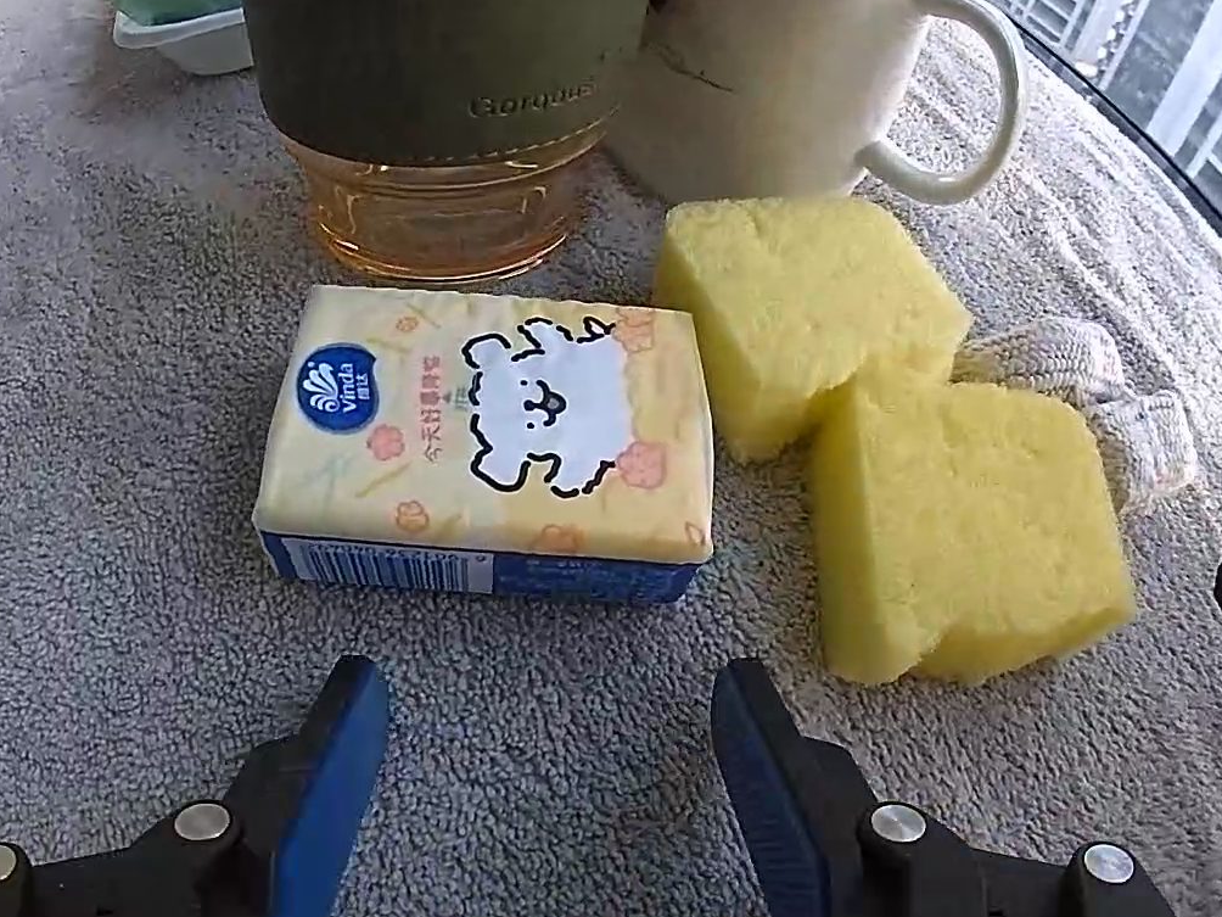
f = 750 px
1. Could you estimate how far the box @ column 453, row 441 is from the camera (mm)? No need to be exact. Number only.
119
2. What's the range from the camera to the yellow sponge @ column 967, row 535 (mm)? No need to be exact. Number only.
119
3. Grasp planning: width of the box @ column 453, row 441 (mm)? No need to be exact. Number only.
73
